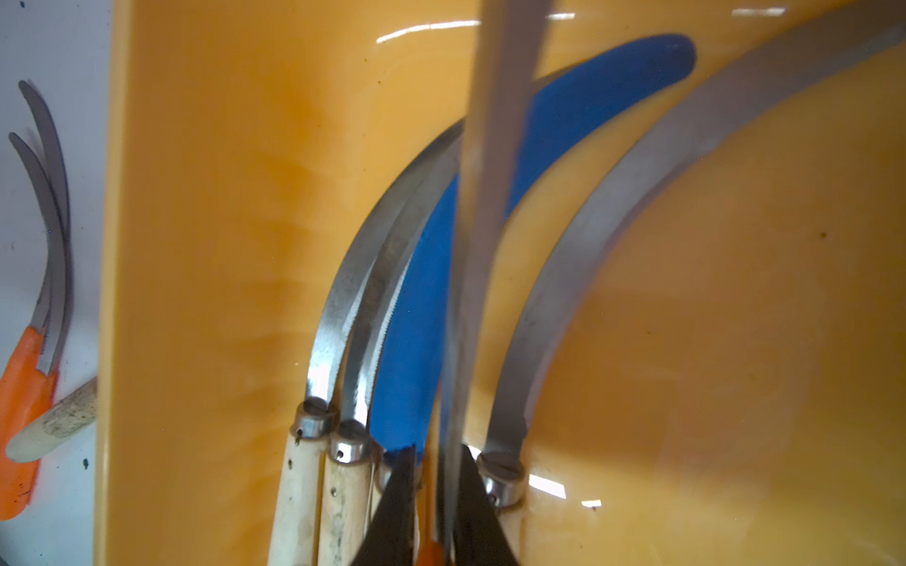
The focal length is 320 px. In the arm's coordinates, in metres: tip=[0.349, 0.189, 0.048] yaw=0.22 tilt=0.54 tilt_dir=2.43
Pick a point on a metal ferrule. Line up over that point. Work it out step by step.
Metal ferrule: at (501, 470)
Where the gripper would land: (466, 420)
Gap right in the picture ≈ 0.015 m
Gap up in the picture ≈ -0.010 m
Picture right, in the arm's axes = (cos(yaw), sin(yaw)) = (cos(0.22), sin(0.22)) = (0.976, 0.218)
Picture up, in the arm's axes = (-sin(yaw), cos(yaw)) = (-0.218, 0.976)
Move = gap right × picture right + gap up × picture up = 0.015 × (0.976, 0.218) + (-0.010) × (-0.218, 0.976) = (0.017, -0.006) m
Target = tip + move = (0.349, 0.189) + (0.017, -0.006) = (0.366, 0.183) m
Length of the move = √(0.017² + (-0.006)²) = 0.018 m
Lined up already (within 0.02 m)? 0.018 < 0.02, so yes
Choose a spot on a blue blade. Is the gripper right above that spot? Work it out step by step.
Blue blade: at (627, 73)
Where the gripper would land: (466, 420)
Gap right in the picture ≈ 0.051 m
Gap up in the picture ≈ 0.110 m
Picture right, in the arm's axes = (cos(yaw), sin(yaw)) = (cos(0.22), sin(0.22)) = (0.976, 0.218)
Picture up, in the arm's axes = (-sin(yaw), cos(yaw)) = (-0.218, 0.976)
Move = gap right × picture right + gap up × picture up = 0.051 × (0.976, 0.218) + 0.110 × (-0.218, 0.976) = (0.026, 0.118) m
Target = tip + move = (0.349, 0.189) + (0.026, 0.118) = (0.375, 0.307) m
Length of the move = √(0.026² + 0.118²) = 0.121 m
Lined up (within 0.02 m)? 0.121 ≥ 0.02, so no
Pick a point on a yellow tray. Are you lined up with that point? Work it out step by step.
Yellow tray: at (734, 346)
Where the gripper would land: (466, 420)
Gap right in the picture ≈ 0.083 m
Gap up in the picture ≈ 0.034 m
Picture right, in the arm's axes = (cos(yaw), sin(yaw)) = (cos(0.22), sin(0.22)) = (0.976, 0.218)
Picture up, in the arm's axes = (-sin(yaw), cos(yaw)) = (-0.218, 0.976)
Move = gap right × picture right + gap up × picture up = 0.083 × (0.976, 0.218) + 0.034 × (-0.218, 0.976) = (0.074, 0.051) m
Target = tip + move = (0.349, 0.189) + (0.074, 0.051) = (0.423, 0.240) m
Length of the move = √(0.074² + 0.051²) = 0.090 m
Lined up (within 0.02 m)? 0.090 ≥ 0.02, so no
